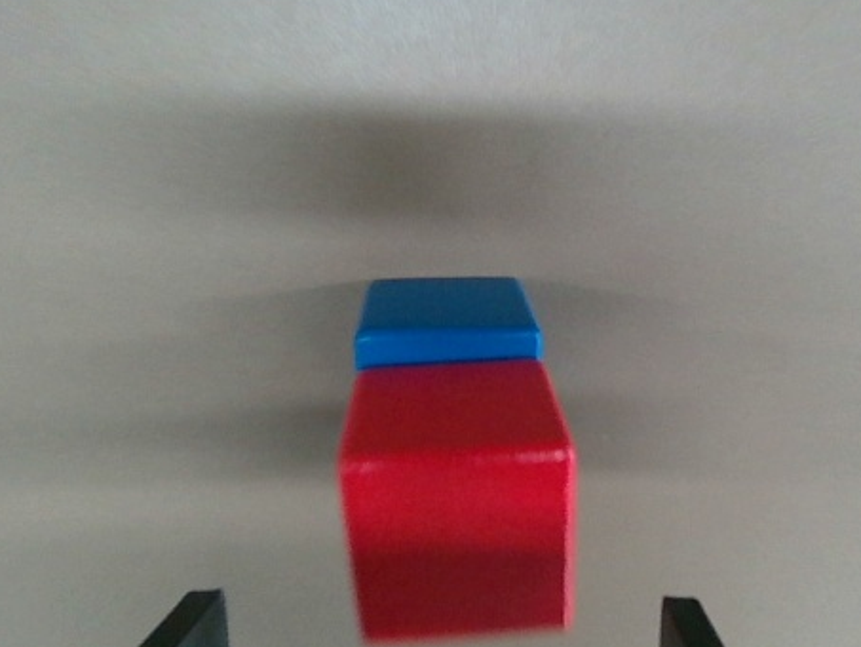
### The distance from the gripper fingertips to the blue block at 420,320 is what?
Approx. 0.075m

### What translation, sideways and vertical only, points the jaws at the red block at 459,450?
0.002m to the right; 0.039m up

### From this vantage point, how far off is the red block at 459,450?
Approx. 0.152m

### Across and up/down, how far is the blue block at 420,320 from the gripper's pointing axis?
0.010m to the left; 0.061m up

